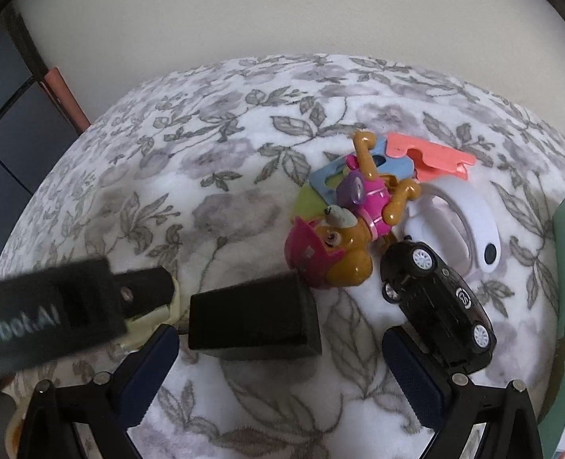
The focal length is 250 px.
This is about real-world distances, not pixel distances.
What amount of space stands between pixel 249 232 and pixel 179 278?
55mm

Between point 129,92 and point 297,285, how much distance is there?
76.5 cm

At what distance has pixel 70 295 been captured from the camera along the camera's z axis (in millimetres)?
41

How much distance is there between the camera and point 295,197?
16.5 centimetres

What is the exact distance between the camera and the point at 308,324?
8.3 centimetres

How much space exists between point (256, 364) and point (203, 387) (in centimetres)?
3.3

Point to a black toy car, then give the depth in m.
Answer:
(438,304), 0.084 m

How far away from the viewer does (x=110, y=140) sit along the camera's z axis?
339 mm

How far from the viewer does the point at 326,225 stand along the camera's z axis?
0.361 feet

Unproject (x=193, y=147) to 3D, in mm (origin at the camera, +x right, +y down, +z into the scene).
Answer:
(-90, -86, 231)

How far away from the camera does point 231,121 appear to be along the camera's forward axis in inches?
9.59

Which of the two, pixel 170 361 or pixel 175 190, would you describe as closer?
pixel 170 361

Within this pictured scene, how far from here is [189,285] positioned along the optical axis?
143 millimetres

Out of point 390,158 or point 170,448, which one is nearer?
point 170,448

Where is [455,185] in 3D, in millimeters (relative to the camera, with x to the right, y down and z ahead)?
(80, -23, 93)

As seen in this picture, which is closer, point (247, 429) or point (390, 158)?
point (247, 429)

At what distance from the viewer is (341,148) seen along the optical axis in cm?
18.4

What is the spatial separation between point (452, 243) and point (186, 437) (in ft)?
0.624
